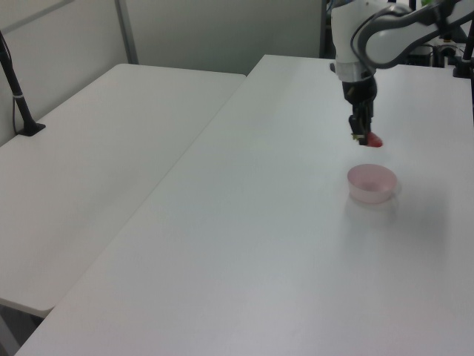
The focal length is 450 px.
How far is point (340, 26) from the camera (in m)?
0.992
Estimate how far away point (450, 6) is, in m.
0.827
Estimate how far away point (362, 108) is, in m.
1.099
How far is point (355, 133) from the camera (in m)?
1.121
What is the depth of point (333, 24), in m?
1.007
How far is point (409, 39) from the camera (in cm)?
87.6
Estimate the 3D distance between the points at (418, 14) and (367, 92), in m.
0.243
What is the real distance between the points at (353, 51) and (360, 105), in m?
0.137
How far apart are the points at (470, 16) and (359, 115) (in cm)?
33.3
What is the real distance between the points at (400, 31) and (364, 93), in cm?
21.3
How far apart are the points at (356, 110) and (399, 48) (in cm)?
22.9
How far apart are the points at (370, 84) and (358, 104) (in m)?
0.054
